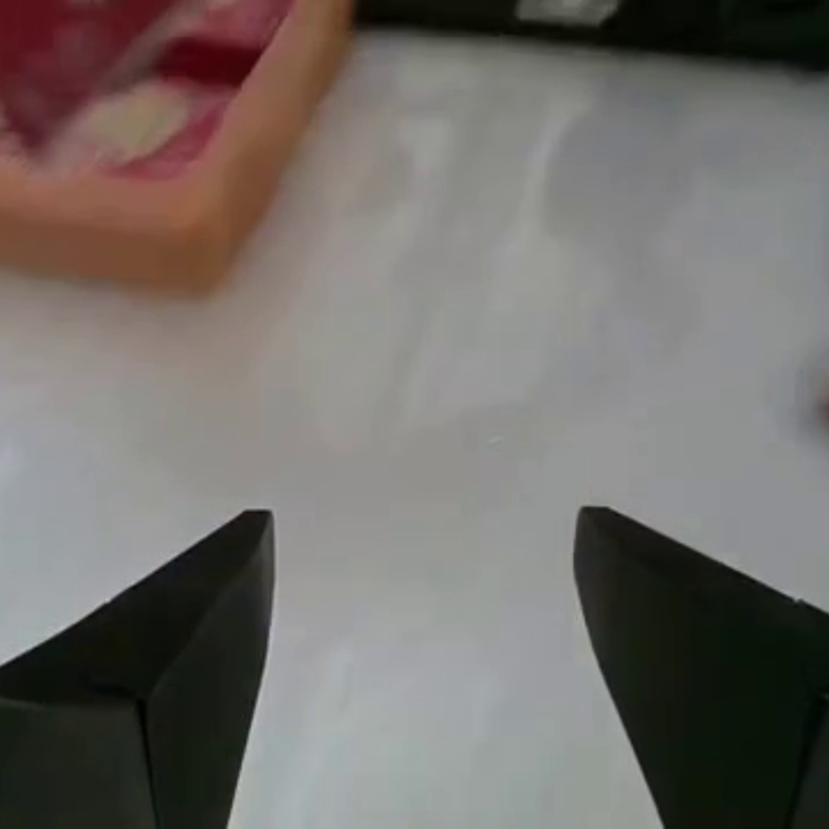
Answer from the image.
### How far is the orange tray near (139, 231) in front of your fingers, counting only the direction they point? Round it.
Roughly 21 centimeters.

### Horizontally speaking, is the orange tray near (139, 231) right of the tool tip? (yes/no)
No.

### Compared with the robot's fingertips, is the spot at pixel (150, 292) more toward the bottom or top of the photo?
Top.

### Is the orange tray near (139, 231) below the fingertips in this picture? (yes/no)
No.

